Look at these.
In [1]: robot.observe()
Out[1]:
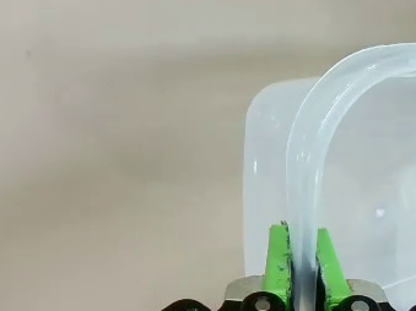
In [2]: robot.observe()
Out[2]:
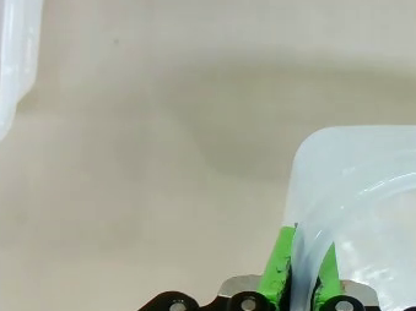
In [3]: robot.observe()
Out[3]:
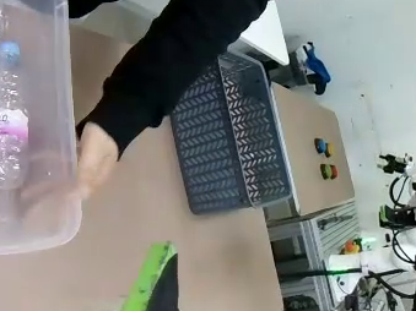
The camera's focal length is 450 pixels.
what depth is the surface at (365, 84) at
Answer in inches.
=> 123 inches
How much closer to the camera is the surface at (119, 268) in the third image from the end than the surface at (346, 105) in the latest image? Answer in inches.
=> 112 inches
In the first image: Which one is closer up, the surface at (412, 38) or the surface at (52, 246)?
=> the surface at (52, 246)
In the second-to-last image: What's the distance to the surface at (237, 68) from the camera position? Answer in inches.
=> 13 inches
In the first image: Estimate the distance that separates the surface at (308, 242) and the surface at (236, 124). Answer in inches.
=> 9 inches
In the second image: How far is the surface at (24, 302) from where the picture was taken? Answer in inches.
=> 15 inches
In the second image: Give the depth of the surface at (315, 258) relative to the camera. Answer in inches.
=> 5 inches
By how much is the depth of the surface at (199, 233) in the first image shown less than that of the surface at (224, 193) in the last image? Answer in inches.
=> 17 inches
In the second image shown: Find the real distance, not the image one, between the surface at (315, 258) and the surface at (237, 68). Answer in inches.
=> 9 inches
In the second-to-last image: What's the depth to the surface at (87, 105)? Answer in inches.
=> 13 inches
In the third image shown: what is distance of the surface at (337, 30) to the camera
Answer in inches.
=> 128 inches
